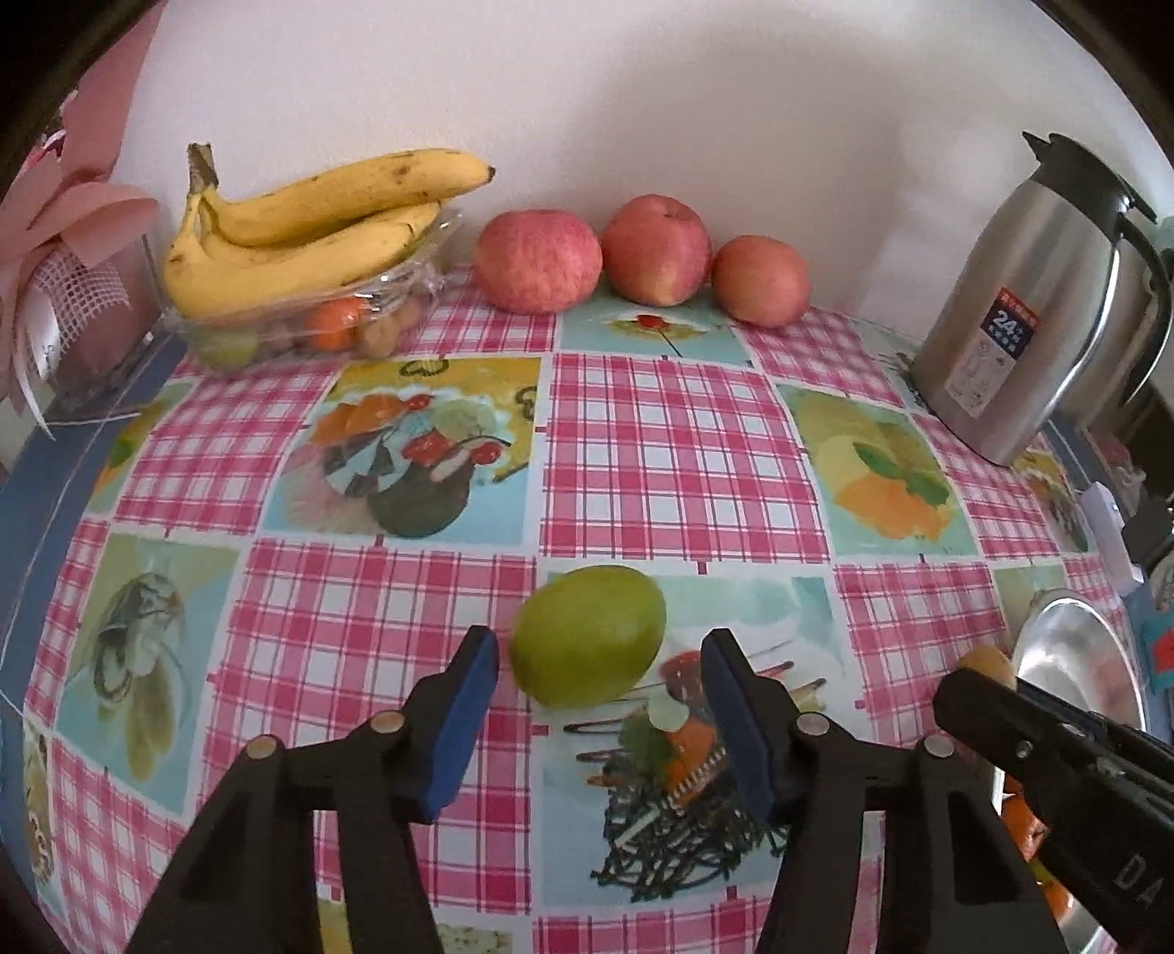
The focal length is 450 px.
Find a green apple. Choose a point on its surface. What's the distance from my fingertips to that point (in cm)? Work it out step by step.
Where the fingertips would meet: at (594, 634), depth ≈ 13.1 cm
Green apple: at (588, 634), depth ≈ 11.6 cm
Forward = object depth − fingertip depth = 11.6 − 13.1 = -1.5 cm
Right of the fingertips ≈ -0.1 cm
Down from the fingertips ≈ -0.4 cm
Total distance = √(forward² + right² + down²) = √((-1.5)² + (-0.1)² + (-0.4)²) = 1.6 cm
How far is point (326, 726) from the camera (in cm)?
11.9
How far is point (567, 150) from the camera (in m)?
0.238
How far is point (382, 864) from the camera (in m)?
0.039
